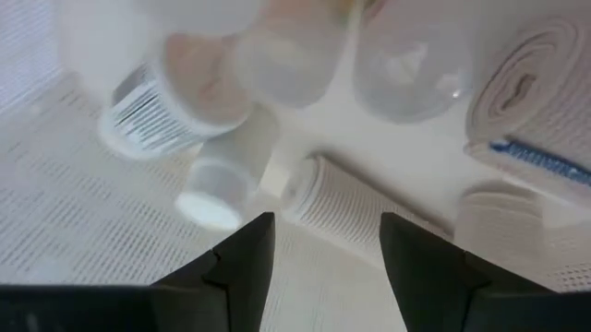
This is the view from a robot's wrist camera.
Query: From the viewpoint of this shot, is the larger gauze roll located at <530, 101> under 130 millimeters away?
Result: Yes.
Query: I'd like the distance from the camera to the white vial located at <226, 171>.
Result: 16.1 centimeters.
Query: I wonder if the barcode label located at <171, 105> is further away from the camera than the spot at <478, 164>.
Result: No.
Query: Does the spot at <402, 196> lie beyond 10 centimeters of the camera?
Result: Yes.
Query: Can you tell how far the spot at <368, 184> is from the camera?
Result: 21.1 centimeters.
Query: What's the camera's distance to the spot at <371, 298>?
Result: 29.1 centimeters.
